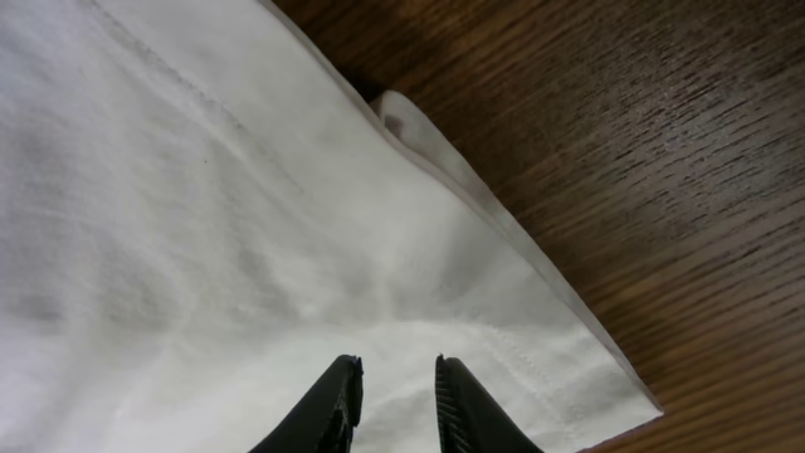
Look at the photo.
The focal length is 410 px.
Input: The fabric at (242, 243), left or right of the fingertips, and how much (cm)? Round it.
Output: left 4 centimetres
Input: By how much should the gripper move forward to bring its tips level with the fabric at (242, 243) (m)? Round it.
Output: 0.02 metres
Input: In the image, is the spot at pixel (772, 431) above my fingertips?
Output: no
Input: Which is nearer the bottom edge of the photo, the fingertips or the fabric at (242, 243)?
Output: the fingertips
